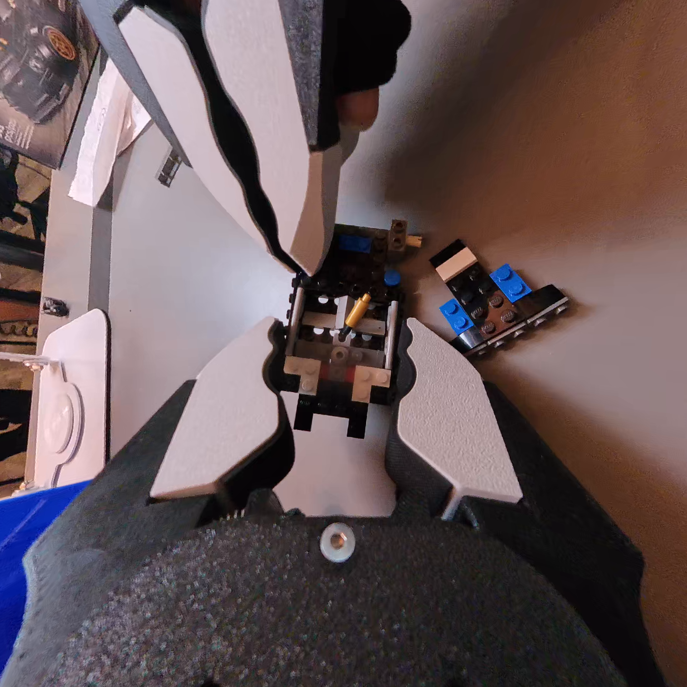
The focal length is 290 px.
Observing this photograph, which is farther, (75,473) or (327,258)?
(75,473)

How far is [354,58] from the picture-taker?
8.6 cm

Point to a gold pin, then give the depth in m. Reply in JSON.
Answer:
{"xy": [357, 310], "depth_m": 0.127}

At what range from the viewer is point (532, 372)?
11.9 centimetres

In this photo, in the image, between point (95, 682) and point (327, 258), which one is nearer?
point (95, 682)

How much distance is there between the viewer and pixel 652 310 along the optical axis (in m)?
0.103

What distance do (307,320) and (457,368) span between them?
0.236 feet

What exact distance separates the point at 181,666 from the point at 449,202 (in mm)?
169

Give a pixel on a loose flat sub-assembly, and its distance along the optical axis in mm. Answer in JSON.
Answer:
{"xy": [498, 301], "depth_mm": 118}

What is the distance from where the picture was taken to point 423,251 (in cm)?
14.6

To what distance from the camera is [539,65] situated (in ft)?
0.419

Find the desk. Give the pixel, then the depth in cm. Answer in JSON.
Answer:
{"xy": [186, 259], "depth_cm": 24.4}

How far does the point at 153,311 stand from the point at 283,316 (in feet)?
0.500

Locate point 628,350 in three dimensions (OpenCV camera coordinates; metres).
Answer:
(0.104, 0.003, 0.105)

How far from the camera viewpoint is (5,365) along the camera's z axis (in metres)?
2.568

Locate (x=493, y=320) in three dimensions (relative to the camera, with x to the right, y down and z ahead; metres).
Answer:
(0.062, -0.010, 0.119)

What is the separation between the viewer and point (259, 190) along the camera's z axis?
0.370ft

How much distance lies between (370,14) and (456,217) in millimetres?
81

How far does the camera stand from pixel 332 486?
15.8 centimetres

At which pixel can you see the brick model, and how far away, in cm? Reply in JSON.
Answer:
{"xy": [336, 357], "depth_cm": 13.1}

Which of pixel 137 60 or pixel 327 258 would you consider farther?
pixel 327 258
